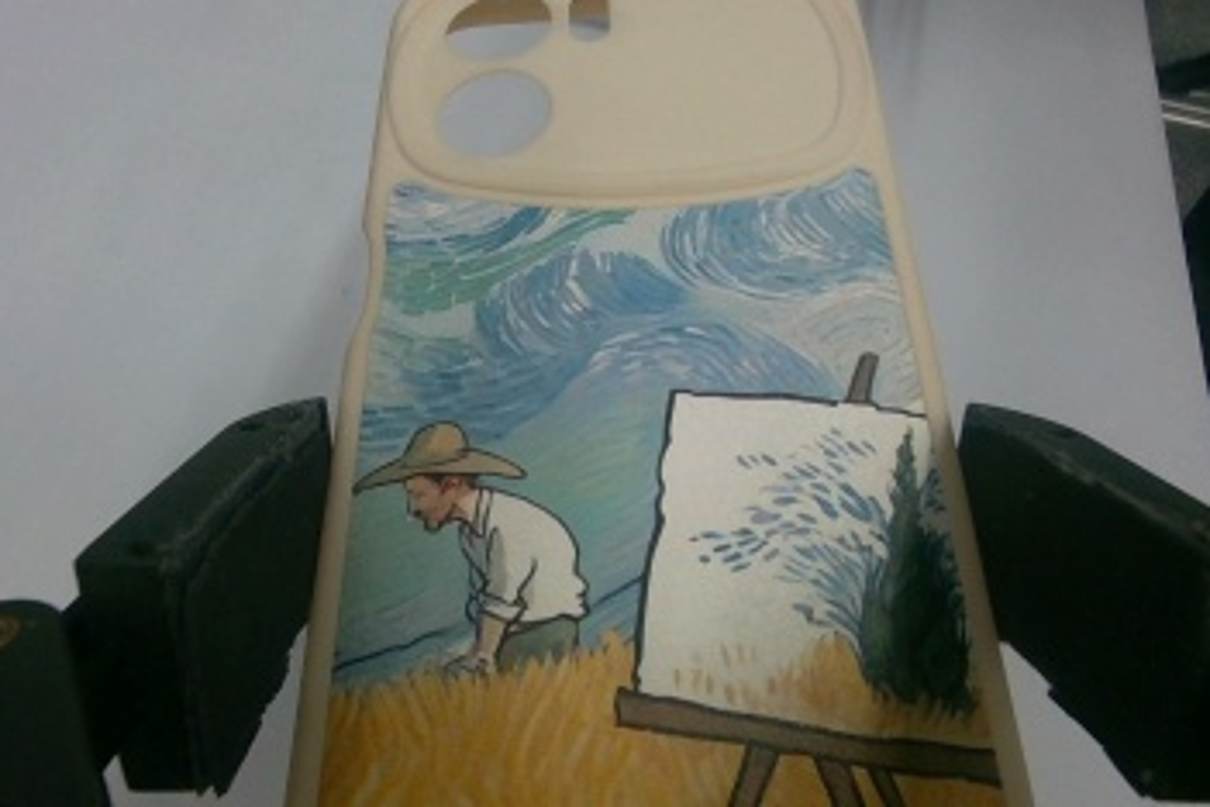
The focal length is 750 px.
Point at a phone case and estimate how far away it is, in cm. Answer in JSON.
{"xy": [649, 612], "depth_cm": 7.6}
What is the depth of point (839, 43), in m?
0.11
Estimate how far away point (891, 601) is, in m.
0.08
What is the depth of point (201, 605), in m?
0.06
